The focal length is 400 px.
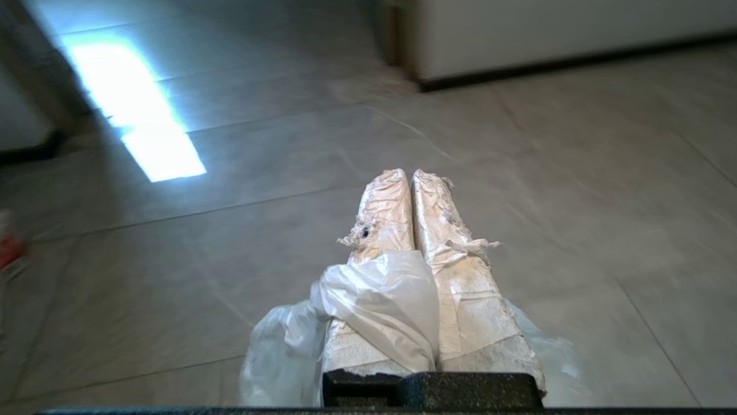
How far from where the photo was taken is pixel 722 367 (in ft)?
2.285

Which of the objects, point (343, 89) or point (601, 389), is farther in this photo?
point (343, 89)

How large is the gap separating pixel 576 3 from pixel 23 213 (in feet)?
5.658

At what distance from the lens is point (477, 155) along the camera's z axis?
111.3cm

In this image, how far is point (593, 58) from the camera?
53.58 inches

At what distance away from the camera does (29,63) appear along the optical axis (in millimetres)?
1209

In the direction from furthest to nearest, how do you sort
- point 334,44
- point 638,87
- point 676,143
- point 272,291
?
1. point 334,44
2. point 638,87
3. point 676,143
4. point 272,291

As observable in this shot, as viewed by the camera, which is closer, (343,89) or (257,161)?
(257,161)

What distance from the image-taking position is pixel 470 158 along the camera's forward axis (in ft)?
3.636

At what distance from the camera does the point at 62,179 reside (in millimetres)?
1202

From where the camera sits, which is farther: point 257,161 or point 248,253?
point 257,161

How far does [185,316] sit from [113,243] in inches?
12.97

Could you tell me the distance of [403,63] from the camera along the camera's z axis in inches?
56.08

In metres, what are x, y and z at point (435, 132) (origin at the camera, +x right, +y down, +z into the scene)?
(0.200, -0.224, 1.195)

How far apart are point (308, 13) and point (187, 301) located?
58.49 inches

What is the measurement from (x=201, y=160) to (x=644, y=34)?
1.499 metres

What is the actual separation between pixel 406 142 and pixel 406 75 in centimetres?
36.6

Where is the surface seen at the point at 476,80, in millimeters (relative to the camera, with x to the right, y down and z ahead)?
(365, -432, 1349)

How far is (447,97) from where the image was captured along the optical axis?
1.311 meters

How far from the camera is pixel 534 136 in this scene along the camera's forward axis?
1.148 metres

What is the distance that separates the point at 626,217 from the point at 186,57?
1.681 metres

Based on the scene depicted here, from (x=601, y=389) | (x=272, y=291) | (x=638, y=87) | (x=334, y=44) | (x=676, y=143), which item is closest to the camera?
(x=601, y=389)

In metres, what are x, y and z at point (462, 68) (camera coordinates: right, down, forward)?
(0.306, -0.452, 1.294)
